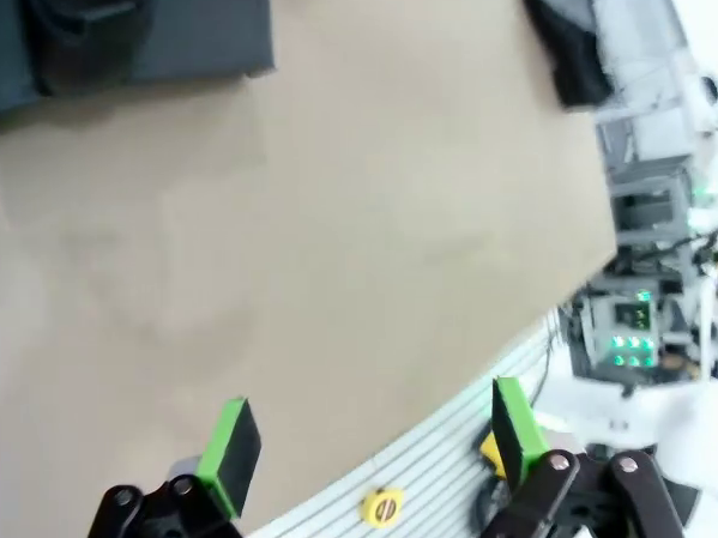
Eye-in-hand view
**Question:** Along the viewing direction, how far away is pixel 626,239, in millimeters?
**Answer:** Roughly 2124 millimeters.

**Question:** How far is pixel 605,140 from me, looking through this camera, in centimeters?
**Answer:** Pixel 605,140 sits about 282.1 centimeters away.

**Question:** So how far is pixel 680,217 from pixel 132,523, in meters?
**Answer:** About 2.433 meters, straight-line.

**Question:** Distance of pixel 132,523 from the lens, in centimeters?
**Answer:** Roughly 8.4 centimeters.

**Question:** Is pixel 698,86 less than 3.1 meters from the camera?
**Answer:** Yep.

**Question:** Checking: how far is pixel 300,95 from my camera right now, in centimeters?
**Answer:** Approximately 37.7 centimeters.

